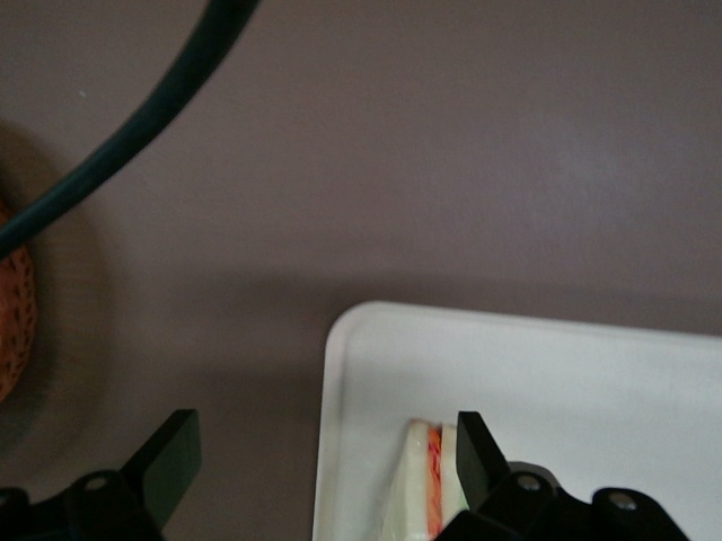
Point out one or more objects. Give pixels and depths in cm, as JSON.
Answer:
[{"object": "cream tray", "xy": [543, 373], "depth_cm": 26.4}, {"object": "sandwich", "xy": [426, 479], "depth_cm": 27.2}]

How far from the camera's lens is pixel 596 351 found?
25.8 cm

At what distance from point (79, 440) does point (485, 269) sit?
0.32 m

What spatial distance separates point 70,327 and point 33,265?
0.173 ft

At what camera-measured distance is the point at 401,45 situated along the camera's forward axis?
26.2cm

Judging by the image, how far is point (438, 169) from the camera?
0.27 metres

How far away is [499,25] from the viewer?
252 millimetres

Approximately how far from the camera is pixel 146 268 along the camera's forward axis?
305 millimetres

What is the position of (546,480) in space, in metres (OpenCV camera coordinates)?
(0.044, 0.049, 0.105)

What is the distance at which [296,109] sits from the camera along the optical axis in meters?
0.28

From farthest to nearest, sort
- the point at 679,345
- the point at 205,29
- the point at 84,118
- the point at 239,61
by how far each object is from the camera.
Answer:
1. the point at 84,118
2. the point at 239,61
3. the point at 679,345
4. the point at 205,29

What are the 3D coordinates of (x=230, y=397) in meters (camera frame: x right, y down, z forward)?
(-0.093, 0.084, 0.304)

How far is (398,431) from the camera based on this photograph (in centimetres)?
28.2

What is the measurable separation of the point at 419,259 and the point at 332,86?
0.12 metres

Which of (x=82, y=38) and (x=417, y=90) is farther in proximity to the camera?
(x=82, y=38)

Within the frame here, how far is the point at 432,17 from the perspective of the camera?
0.26m

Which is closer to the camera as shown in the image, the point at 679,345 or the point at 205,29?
the point at 205,29

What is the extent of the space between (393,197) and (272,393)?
0.15 meters
